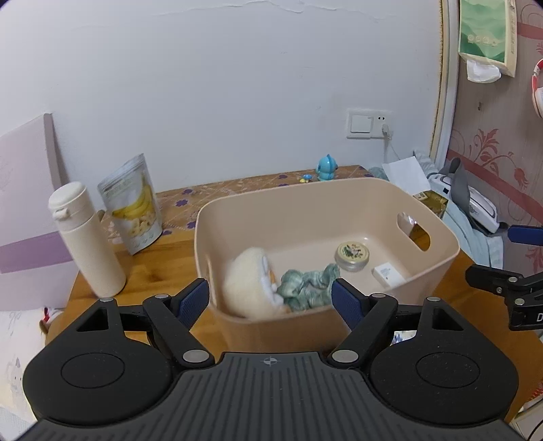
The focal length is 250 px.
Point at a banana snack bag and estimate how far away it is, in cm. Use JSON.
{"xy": [134, 207], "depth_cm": 40.7}
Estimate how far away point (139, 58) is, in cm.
42.9
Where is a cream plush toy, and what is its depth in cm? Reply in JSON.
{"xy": [245, 282], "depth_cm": 29.7}
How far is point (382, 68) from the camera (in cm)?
58.8
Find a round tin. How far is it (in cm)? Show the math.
Position in the image: (352, 255)
Endpoints: (334, 256), (369, 256)
Span in the image = 369 - 334 = 35 px
Physical span ≈ 5.5 cm
Depth = focal length * physical span / span in the image = 250 * 5.5 / 35 = 39.3 cm
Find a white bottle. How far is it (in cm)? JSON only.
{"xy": [86, 237], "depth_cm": 27.6}
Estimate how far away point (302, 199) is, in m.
0.375
